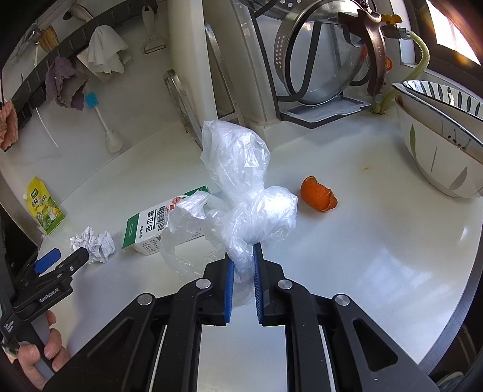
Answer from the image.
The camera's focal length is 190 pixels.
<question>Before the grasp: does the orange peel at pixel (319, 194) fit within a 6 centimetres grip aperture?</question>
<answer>yes</answer>
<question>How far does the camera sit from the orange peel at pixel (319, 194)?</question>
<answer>~16.9 centimetres</answer>
